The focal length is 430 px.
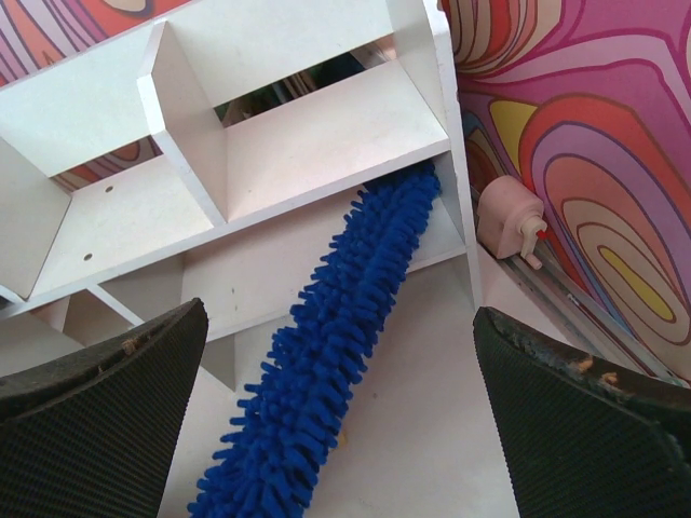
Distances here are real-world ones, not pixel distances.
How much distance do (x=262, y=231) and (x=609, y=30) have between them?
37.5 cm

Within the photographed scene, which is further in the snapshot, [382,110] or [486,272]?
[486,272]

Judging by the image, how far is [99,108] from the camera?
15.14 inches

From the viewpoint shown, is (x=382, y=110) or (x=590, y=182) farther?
(x=590, y=182)

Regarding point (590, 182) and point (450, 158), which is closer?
point (450, 158)

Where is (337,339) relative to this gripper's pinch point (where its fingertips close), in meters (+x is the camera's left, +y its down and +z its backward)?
(0.004, 0.040, -0.174)

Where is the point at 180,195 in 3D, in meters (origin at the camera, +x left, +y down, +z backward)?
(0.146, -0.061, -0.382)

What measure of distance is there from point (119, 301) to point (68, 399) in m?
0.340

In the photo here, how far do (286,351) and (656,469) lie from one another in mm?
293

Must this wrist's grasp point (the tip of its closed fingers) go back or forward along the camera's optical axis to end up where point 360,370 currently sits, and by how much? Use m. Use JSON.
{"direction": "forward", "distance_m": 0.180}

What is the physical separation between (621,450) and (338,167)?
0.288 metres

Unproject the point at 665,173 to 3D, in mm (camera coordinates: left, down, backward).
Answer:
(-234, -66, -309)

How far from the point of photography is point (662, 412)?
2.47 inches

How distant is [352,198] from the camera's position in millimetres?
498

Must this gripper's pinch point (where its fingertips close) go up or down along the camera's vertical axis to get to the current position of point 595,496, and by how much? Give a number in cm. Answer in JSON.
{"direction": "down", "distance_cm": 2.6}

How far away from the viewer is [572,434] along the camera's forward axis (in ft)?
0.284

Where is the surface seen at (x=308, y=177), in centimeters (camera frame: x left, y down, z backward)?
(2.9, -6.8, -34.0)

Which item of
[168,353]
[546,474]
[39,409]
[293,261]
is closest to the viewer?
[39,409]

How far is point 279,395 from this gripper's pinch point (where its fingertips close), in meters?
0.187

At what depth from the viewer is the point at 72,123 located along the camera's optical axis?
39.1 centimetres

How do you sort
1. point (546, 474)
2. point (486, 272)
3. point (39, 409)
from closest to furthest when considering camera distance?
point (39, 409) → point (546, 474) → point (486, 272)

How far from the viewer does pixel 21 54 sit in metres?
0.586

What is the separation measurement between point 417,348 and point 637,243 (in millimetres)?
242

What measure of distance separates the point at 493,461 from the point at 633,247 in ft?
0.778

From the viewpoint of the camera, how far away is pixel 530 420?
105 mm

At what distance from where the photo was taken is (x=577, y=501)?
0.279 feet

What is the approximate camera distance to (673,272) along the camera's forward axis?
14.13 inches
